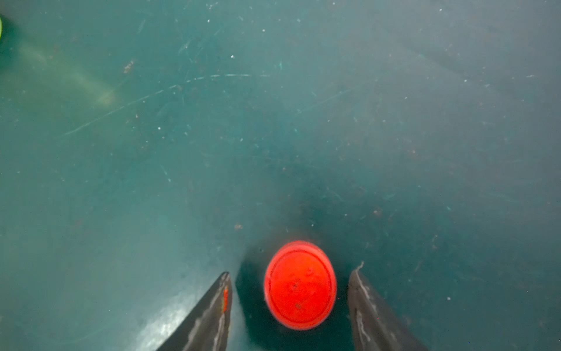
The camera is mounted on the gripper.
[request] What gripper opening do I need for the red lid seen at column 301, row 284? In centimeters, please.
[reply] 3.2cm
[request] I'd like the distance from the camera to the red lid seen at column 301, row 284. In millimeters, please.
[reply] 86mm
